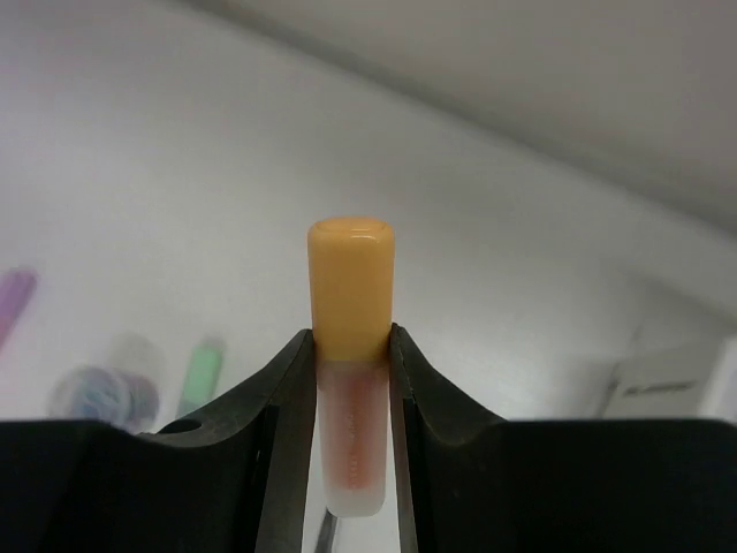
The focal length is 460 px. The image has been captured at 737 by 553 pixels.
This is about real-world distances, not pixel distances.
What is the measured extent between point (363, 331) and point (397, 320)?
0.247 m

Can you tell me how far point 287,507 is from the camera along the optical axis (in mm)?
88

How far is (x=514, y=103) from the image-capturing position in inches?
16.67

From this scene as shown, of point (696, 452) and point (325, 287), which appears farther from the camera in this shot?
point (325, 287)

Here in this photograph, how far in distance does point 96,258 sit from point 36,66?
0.773 feet

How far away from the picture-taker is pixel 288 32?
46.5cm

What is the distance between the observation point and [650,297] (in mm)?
372

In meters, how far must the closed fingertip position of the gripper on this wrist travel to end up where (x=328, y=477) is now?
0.057

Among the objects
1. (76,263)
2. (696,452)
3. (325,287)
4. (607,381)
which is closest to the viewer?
(696,452)

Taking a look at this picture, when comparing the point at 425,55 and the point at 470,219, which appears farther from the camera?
the point at 425,55

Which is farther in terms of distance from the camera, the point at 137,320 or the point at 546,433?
the point at 137,320

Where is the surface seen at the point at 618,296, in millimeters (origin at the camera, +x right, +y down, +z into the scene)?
(205, 14, 373)

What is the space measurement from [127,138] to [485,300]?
371mm

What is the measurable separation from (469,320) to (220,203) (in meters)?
0.245

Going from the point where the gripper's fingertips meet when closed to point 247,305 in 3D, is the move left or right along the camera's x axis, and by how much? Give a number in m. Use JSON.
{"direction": "left", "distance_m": 0.100}

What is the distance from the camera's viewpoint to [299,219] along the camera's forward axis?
0.406m

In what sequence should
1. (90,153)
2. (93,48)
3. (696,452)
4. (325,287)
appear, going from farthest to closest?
1. (93,48)
2. (90,153)
3. (325,287)
4. (696,452)

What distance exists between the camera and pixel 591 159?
41.0cm

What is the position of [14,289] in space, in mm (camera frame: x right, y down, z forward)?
(-317, 9, 401)

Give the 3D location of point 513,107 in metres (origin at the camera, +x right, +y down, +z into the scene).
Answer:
(0.135, -0.162, 0.428)

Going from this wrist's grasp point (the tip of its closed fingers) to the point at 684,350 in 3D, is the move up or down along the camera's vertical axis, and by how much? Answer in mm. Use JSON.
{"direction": "down", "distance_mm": 25}

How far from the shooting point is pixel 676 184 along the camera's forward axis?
400mm

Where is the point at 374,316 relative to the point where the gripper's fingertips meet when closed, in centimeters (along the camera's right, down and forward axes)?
(0.6, -0.9, -1.7)

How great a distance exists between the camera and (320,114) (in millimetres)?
435

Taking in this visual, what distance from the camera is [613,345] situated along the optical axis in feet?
1.191

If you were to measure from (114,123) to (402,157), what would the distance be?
0.939 feet
